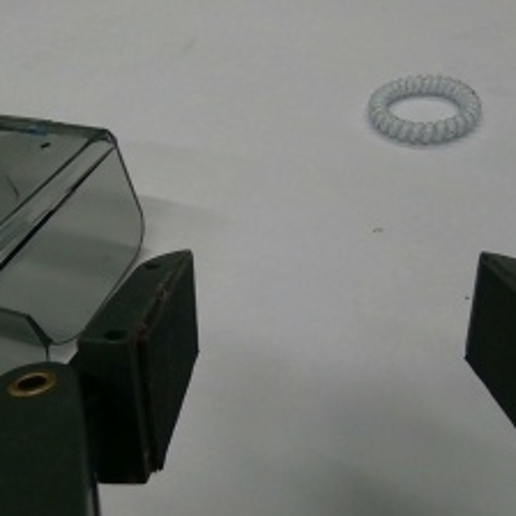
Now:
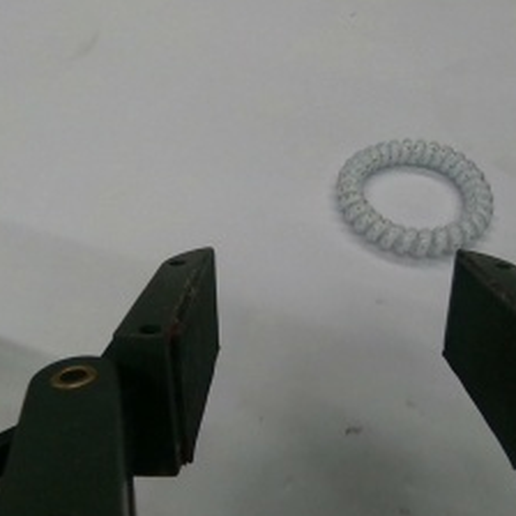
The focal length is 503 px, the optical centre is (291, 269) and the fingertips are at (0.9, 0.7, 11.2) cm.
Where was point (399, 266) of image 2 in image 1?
[415, 150]
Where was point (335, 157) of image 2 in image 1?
[367, 93]
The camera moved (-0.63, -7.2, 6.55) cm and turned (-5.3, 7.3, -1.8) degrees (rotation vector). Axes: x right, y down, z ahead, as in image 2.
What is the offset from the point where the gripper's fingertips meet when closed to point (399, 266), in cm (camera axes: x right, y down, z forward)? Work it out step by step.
Same point in image 1: (415, 150)
Lens distortion: small
Without the rotation = (415, 150) rotated by (5.3, -7.3, 1.8) degrees = (355, 106)
Shift in y = 106 - 266 = -160 px
Pixels from centre = 106 - 269 = -163 px
Depth = (focal length · move down - pixels from centre · move ahead) / shift = (503 · (-7.2) - (-163) · 6.55) / (-160) = (-3621.6 - (-1067.65)) / (-160) = -2553.95 / (-160) = 16.0 cm
Right of the camera = (x - centre x) · depth / focal length = (399 - 291) · 16.0 / 503 = 3.4 cm
Down from the camera = (y - centre y) · depth / focal length = (266 - 269) · 16.0 / 503 = -0.1 cm
From the fingertips = (right, down, depth) - fingertips = (3.4, -0.1, 16.0) - (0.9, 0.7, 11.2) = (2.5, -0.8, 4.8) cm
Between the fingers? no
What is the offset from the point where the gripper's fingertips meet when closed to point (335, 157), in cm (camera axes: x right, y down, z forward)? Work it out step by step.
Same point in image 1: (367, 93)
Lens distortion: small
Without the rotation = (367, 93) rotated by (5.3, -7.3, 1.8) degrees = (310, 43)
Shift in y = 43 - 157 = -114 px
Pixels from centre = 43 - 269 = -226 px
Depth = (focal length · move down - pixels from centre · move ahead) / shift = (503 · (-7.2) - (-226) · 6.55) / (-114) = (-3621.6 - (-1480.3)) / (-114) = -2141.3 / (-114) = 18.8 cm
Right of the camera = (x - centre x) · depth / focal length = (335 - 291) · 18.8 / 503 = 1.6 cm
Down from the camera = (y - centre y) · depth / focal length = (157 - 269) · 18.8 / 503 = -4.2 cm
From the fingertips = (right, down, depth) - fingertips = (1.6, -4.2, 18.8) - (0.9, 0.7, 11.2) = (0.7, -4.9, 7.6) cm
Between the fingers? no
